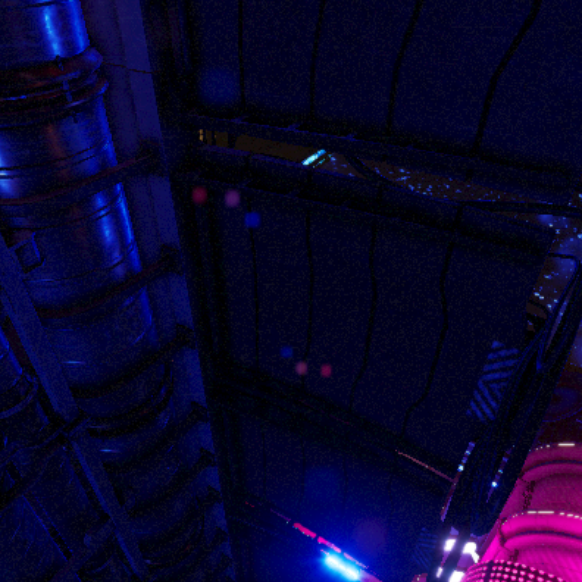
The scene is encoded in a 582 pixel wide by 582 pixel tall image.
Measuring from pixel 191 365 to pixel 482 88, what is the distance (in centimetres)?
604

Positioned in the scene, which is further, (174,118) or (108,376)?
(108,376)

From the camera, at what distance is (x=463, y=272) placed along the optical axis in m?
5.05

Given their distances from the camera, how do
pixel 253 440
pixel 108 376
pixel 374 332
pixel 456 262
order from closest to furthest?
pixel 456 262, pixel 374 332, pixel 108 376, pixel 253 440

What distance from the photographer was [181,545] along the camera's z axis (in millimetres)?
10468

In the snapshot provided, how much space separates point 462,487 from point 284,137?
13.5 feet

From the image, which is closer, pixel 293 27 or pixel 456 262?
pixel 293 27

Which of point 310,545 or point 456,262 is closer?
point 456,262

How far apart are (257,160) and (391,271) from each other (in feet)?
6.77

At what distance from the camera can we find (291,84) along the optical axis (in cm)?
493

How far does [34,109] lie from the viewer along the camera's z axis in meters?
4.45

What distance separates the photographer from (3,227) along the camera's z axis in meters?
4.60

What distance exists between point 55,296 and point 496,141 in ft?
16.8

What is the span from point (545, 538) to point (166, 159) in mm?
26925

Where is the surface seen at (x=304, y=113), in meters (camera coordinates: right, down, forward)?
(0.14, -1.89, 5.04)

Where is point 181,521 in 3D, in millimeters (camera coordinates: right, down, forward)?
(-2373, 4955, 9995)

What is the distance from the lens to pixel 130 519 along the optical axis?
871 cm

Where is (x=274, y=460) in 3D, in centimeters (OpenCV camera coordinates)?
(-36, 345, 951)

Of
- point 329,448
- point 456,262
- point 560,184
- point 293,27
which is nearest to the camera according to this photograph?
point 560,184

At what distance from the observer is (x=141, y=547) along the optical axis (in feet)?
31.8

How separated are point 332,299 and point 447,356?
1.59 m

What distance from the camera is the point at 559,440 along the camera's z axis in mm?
29701

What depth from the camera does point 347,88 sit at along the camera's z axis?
15.3ft
